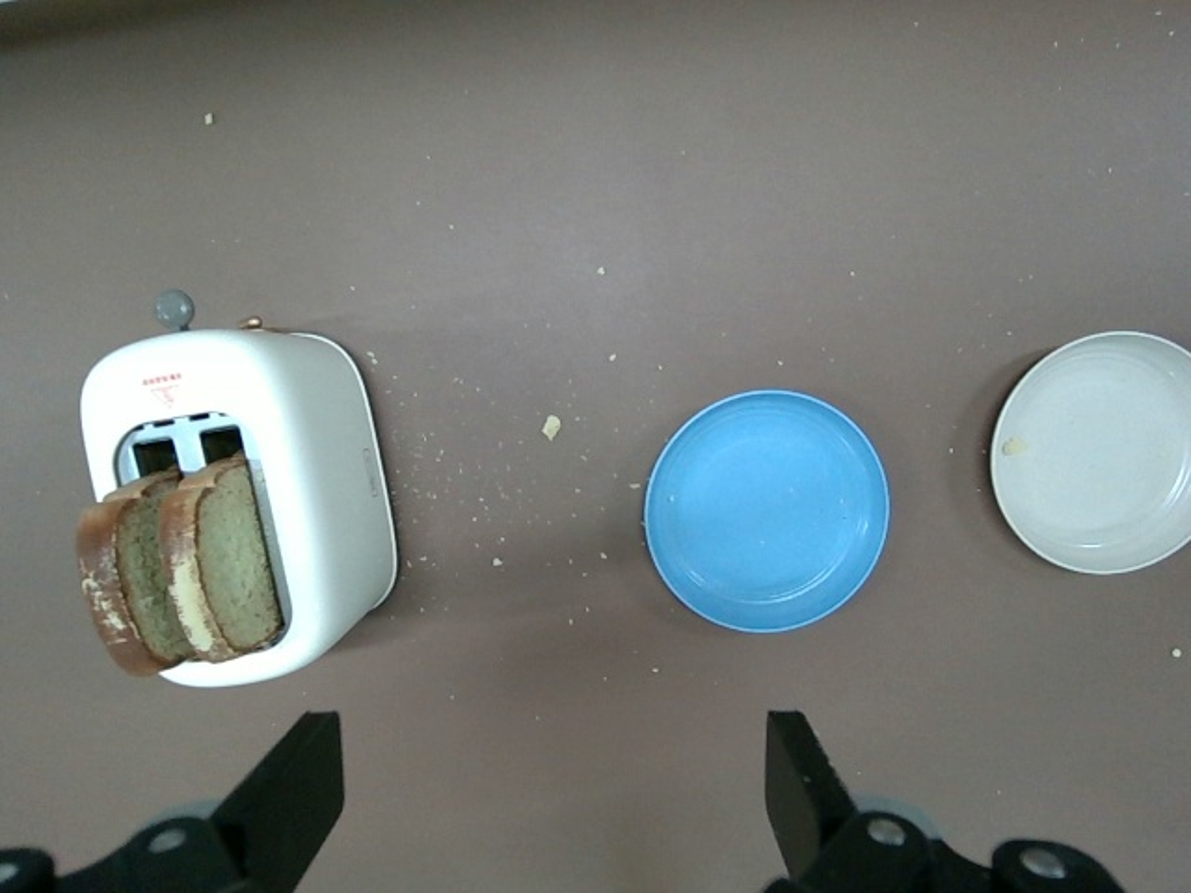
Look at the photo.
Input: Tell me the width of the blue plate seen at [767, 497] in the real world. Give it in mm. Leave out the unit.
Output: 198
